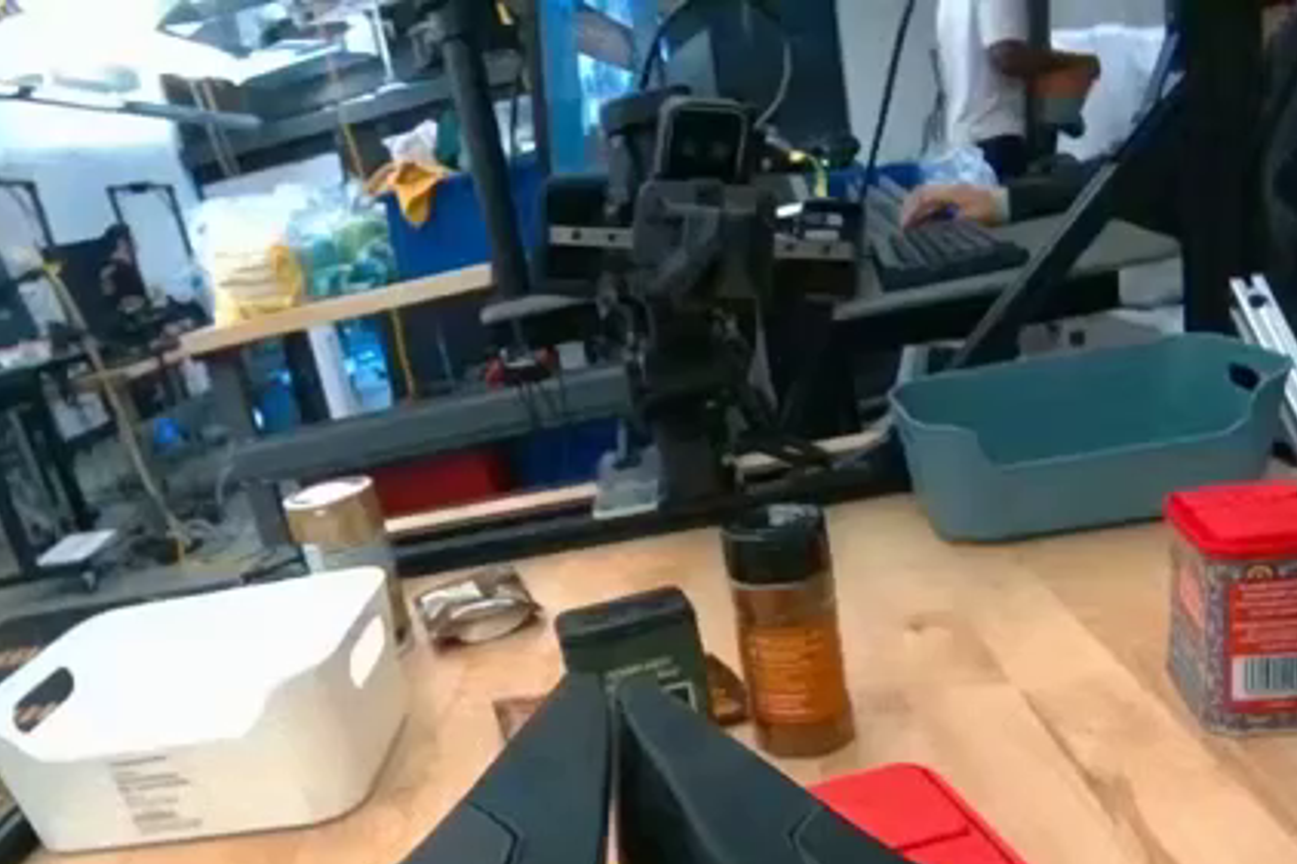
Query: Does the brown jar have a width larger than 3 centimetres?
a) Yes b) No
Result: a
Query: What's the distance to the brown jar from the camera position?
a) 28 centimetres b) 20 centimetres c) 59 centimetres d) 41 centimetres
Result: d
